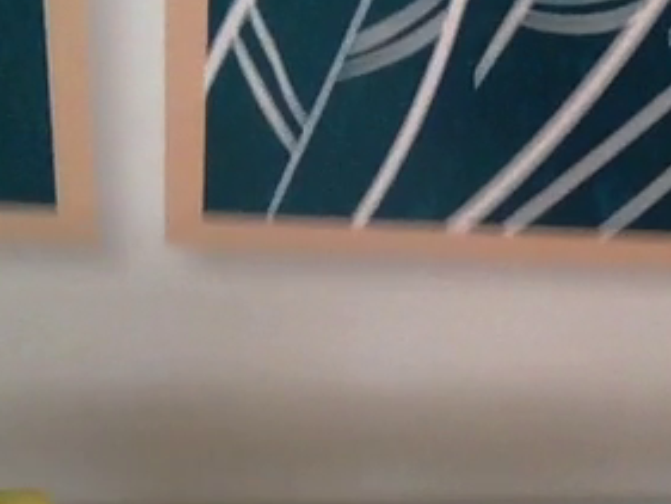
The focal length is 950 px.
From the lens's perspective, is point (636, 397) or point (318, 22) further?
point (636, 397)

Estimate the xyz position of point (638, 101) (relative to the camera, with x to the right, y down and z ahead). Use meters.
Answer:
(0.092, -0.046, 0.277)

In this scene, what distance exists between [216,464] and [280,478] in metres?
0.024

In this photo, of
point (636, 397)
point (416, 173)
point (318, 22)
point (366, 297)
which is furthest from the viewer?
point (636, 397)

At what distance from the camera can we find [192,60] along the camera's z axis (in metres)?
0.266

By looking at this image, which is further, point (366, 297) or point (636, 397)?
point (636, 397)

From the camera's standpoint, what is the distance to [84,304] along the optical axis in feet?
1.014

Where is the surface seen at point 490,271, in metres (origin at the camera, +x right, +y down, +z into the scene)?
(0.052, 0.006, 0.310)

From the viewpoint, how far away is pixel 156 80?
10.55 inches

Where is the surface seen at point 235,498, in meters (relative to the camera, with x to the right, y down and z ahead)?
(-0.035, 0.089, 0.358)

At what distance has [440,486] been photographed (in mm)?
359

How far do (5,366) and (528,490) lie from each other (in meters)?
0.191

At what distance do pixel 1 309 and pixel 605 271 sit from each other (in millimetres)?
193

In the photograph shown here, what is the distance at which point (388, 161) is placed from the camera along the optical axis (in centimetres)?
28.6

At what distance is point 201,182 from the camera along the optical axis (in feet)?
0.942

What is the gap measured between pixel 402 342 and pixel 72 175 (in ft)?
0.389

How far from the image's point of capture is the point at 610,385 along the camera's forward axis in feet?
1.120

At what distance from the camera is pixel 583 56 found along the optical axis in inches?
10.57

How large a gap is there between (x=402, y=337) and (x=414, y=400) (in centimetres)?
2.9

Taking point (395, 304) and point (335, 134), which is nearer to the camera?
point (335, 134)

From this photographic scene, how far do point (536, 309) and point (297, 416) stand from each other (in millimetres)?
92

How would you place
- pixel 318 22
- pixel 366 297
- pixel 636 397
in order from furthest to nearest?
pixel 636 397 → pixel 366 297 → pixel 318 22

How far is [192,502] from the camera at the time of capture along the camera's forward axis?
14.06 inches
